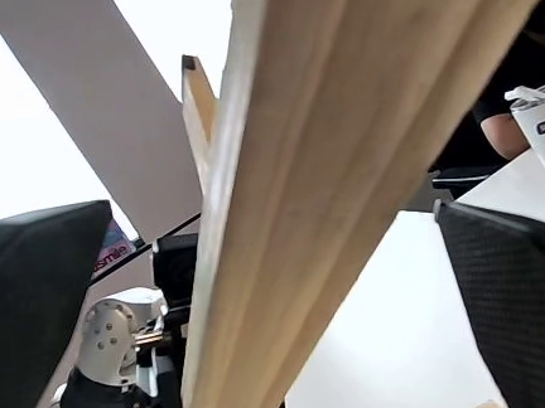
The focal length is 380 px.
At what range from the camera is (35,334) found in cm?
6.1

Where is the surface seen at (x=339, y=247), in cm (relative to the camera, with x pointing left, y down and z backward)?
(-1.5, 1.0, -8.5)

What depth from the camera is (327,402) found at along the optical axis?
45.1cm

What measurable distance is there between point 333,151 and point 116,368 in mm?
361

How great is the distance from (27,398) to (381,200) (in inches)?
2.74

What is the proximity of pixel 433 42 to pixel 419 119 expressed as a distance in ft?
0.040

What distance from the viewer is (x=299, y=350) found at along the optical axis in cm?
12.0

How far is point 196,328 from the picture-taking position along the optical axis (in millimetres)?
110

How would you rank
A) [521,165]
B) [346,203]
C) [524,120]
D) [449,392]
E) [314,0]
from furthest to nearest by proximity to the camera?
1. [521,165]
2. [524,120]
3. [449,392]
4. [346,203]
5. [314,0]

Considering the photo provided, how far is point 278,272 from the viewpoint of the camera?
3.47 inches

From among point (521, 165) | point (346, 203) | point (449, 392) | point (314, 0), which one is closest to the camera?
point (314, 0)

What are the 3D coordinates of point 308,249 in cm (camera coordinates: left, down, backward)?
(-0.8, 1.0, -8.3)

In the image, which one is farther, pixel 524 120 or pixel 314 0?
pixel 524 120

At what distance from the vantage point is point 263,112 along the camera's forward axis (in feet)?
0.199

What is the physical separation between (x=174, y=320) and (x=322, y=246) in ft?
0.646

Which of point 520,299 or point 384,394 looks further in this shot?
point 384,394

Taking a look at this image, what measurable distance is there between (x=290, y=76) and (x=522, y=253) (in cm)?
4.8

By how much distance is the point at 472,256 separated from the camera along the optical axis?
0.079 m

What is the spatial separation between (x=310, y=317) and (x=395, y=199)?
4.6cm

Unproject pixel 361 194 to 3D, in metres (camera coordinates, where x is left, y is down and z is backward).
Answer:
(-0.017, -0.002, -0.074)

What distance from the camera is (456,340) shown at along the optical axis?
0.433 metres

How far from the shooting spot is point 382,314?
0.556 m

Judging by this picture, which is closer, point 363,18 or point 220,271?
point 363,18
